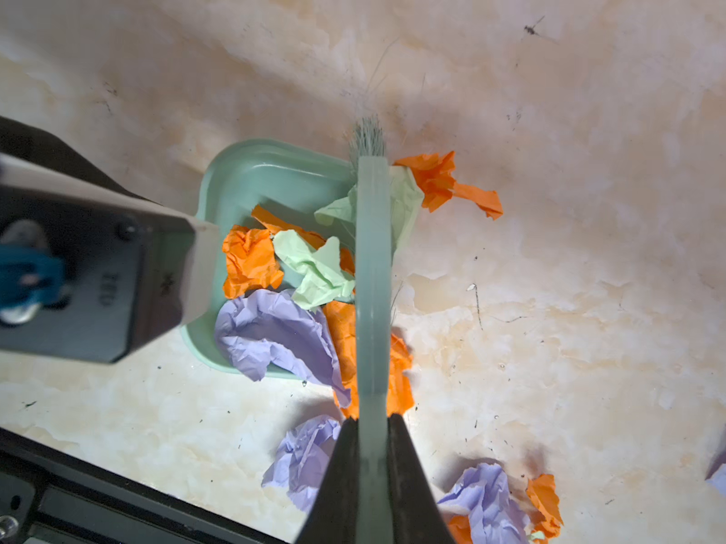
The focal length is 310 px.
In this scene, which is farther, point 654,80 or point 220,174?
point 654,80

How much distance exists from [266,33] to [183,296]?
0.200 m

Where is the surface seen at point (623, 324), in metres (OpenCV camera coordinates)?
(0.209, 0.039, 0.240)

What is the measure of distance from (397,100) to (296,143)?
0.256 ft

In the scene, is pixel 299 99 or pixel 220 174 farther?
pixel 299 99

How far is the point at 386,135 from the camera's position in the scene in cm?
21.7

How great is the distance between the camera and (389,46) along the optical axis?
20.9 cm

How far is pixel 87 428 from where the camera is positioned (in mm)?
238

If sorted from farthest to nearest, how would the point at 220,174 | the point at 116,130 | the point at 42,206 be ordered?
the point at 116,130 → the point at 220,174 → the point at 42,206

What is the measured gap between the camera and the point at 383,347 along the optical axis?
0.080m

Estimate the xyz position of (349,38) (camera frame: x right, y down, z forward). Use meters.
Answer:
(-0.009, -0.154, 0.208)

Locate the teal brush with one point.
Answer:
(375, 282)

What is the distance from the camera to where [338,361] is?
213 millimetres

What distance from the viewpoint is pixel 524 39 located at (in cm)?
21.1

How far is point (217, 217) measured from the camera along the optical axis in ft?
0.664

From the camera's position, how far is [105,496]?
24.5cm

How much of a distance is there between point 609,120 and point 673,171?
0.065 metres

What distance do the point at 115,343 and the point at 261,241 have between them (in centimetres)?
13.5
